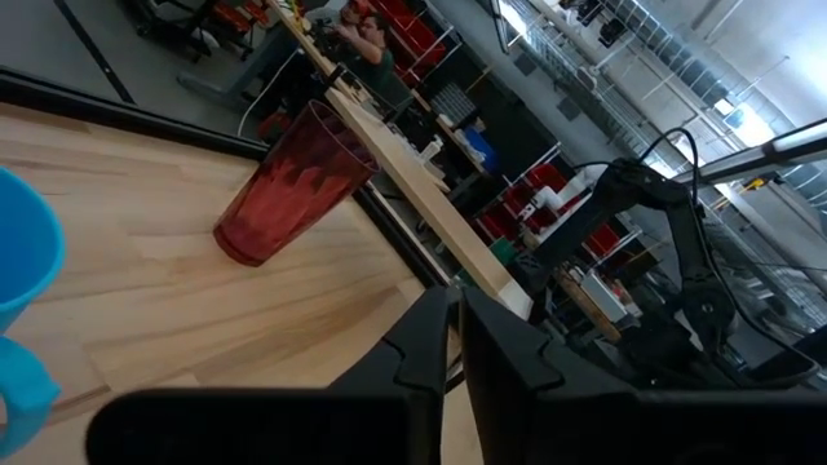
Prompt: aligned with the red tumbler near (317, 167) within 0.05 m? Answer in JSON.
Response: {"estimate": false}

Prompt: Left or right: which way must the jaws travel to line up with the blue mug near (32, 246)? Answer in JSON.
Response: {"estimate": "left"}

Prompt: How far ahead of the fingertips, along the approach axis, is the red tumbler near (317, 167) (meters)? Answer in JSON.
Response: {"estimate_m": 0.272}

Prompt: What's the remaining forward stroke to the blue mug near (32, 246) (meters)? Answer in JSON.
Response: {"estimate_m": 0.061}

